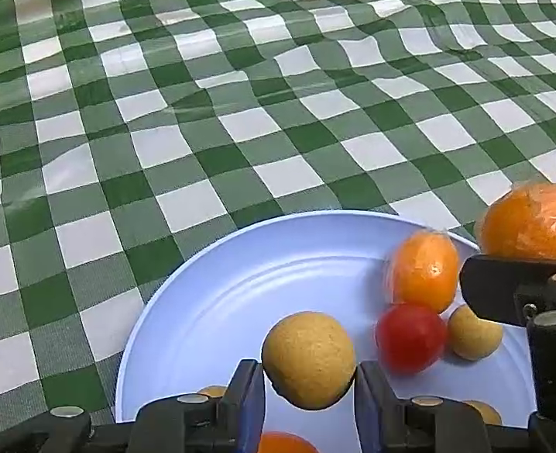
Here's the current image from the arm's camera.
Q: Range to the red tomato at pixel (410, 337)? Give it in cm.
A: Around 24 centimetres.
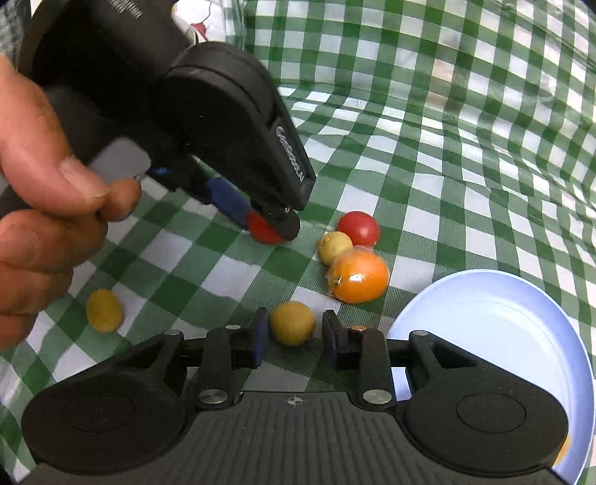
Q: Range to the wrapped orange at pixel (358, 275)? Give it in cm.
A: Around 17 centimetres.
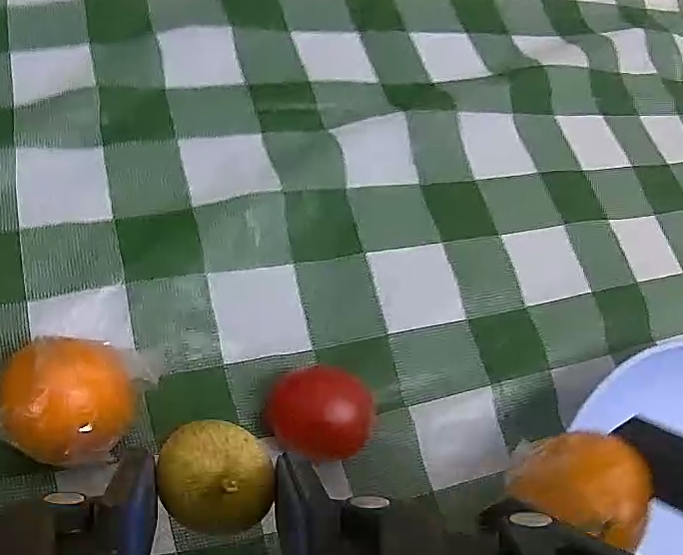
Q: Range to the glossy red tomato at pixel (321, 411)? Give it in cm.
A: Around 23 centimetres.
